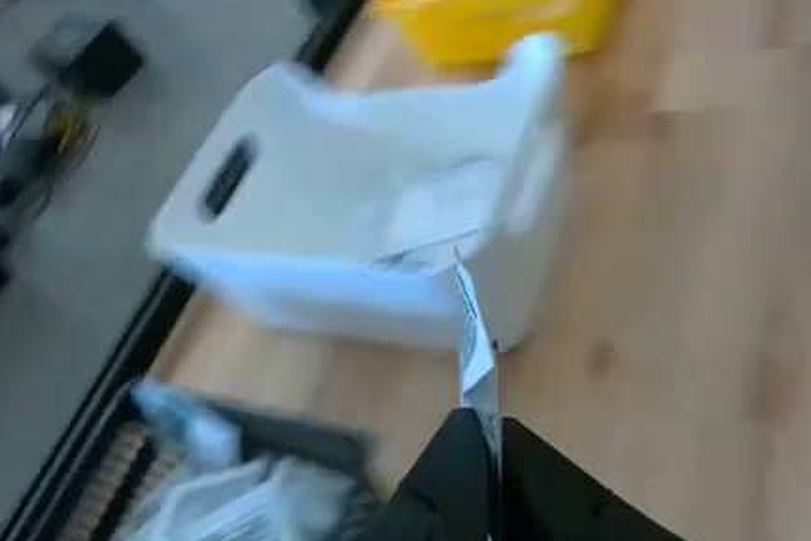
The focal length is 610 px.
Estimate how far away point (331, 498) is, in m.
0.24
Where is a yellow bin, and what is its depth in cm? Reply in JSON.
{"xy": [479, 17], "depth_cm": 38.0}
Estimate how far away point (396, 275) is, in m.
0.23
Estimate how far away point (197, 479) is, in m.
0.29
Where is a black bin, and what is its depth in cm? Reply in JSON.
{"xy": [237, 490], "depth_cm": 26.8}
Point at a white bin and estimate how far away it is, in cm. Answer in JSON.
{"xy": [377, 197], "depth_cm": 37.6}
